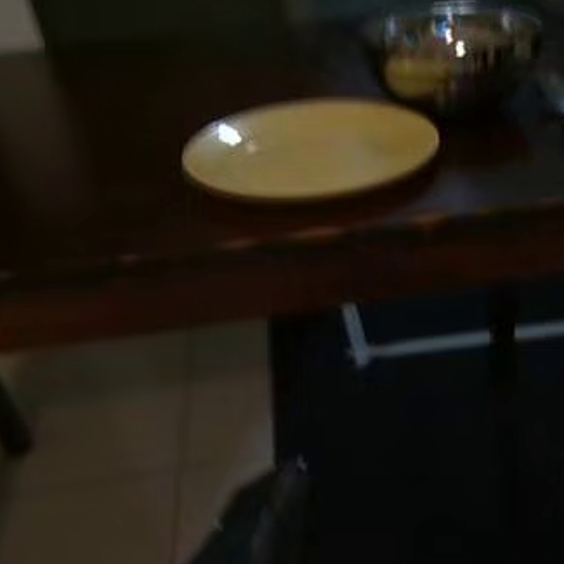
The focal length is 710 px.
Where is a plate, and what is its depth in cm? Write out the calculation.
Location: (299, 150)
Endpoints: (182, 162), (438, 136)
Size in pixels = sqrt((438 - 182)^2 + (162 - 136)^2) = 257 px
Real size: about 21.3 cm
Depth = focal length * real size / size in pixels = 710 * 21.3 / 257 = 58.8 cm
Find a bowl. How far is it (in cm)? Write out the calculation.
Location: (450, 58)
Endpoints: (376, 71), (540, 41)
Size in pixels = sqrt((540 - 376)^2 + (71 - 41)^2) = 167 px
Real size: about 14.8 cm
Depth = focal length * real size / size in pixels = 710 * 14.8 / 167 = 62.9 cm
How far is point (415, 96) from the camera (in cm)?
63.6
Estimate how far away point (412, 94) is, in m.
0.64
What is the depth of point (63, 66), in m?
0.89
